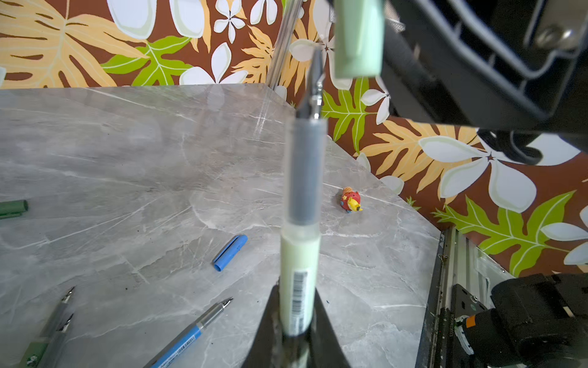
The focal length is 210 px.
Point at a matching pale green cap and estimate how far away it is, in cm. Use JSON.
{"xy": [360, 14], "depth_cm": 5.0}
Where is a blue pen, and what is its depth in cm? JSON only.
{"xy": [209, 316], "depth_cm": 23.3}
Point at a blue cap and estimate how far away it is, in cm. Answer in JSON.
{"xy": [237, 242], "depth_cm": 29.9}
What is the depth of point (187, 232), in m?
0.291
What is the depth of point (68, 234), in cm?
23.7
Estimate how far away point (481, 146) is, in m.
0.485
